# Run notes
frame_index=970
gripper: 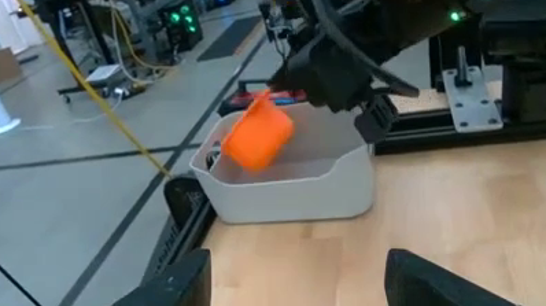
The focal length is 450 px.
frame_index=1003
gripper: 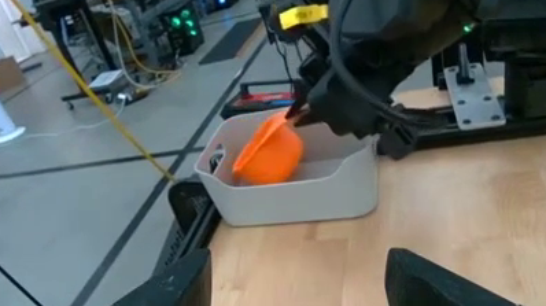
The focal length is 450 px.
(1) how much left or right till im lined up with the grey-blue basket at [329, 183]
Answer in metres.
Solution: Right 0.061 meters.
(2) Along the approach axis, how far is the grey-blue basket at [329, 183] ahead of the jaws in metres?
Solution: About 0.325 meters.
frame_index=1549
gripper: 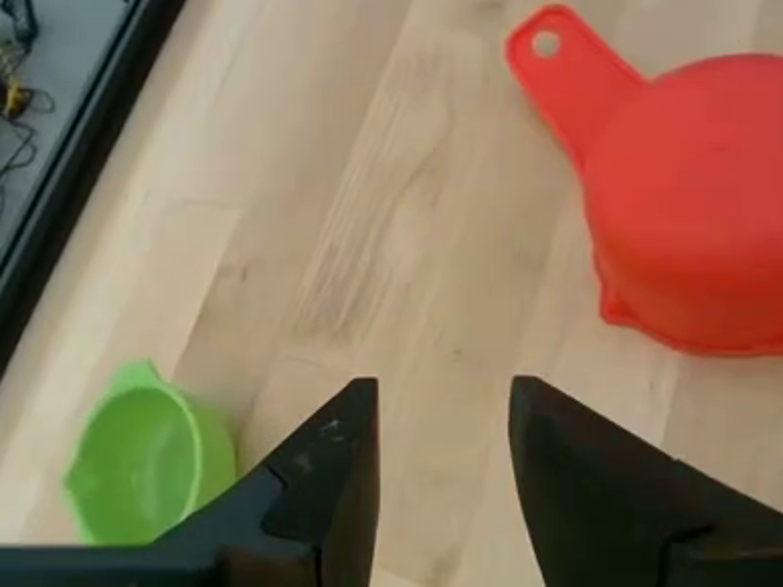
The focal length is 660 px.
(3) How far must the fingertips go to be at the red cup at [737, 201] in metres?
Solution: About 0.091 meters.
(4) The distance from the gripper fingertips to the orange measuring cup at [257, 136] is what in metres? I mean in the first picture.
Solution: About 0.395 meters.
